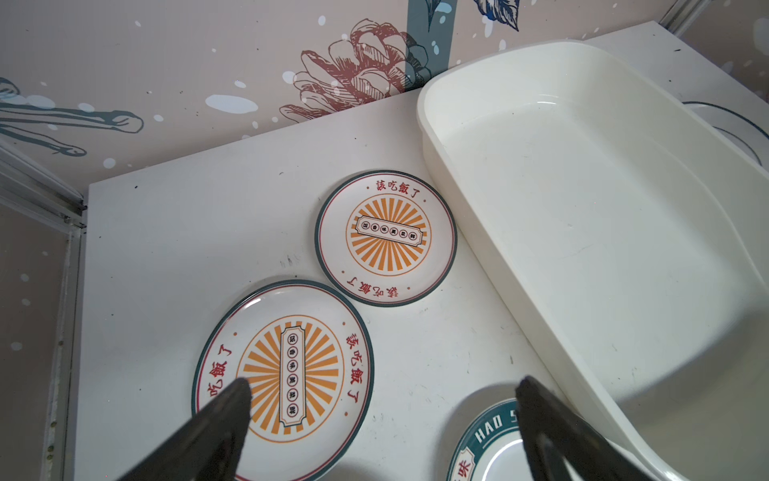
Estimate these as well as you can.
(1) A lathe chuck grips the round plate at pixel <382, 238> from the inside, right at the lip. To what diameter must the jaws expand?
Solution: ~0.166 m
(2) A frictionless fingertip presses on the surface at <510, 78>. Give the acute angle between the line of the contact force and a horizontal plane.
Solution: ~16°
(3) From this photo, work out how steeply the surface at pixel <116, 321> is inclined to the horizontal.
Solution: ~0°
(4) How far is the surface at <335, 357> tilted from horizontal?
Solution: ~3°
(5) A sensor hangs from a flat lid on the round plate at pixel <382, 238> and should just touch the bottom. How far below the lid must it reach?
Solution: ~0.012 m
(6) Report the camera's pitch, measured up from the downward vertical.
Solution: ~25°
